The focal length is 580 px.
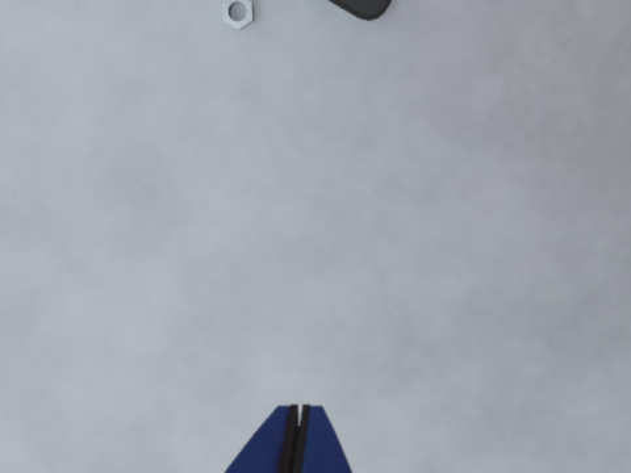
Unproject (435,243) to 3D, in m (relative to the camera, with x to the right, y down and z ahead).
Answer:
(0.060, 0.004, 0.285)

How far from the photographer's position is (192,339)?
0.30m

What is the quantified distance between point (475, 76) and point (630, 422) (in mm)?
206

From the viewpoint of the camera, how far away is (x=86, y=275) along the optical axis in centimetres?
29.7

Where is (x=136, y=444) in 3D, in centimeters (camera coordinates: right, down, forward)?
(-9.8, 11.4, 32.1)

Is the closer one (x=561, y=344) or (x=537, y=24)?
(x=537, y=24)

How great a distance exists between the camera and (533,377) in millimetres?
302

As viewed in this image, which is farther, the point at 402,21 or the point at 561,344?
the point at 561,344

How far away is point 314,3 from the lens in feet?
0.85

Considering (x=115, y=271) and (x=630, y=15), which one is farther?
(x=115, y=271)

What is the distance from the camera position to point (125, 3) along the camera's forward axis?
0.861 ft

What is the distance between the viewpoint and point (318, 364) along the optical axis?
0.30m

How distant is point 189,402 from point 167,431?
0.87 inches

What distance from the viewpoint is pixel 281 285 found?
0.965 ft

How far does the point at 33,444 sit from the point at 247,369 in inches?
5.00

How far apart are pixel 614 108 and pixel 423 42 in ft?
0.31

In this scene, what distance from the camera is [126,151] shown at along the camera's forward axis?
28.0cm
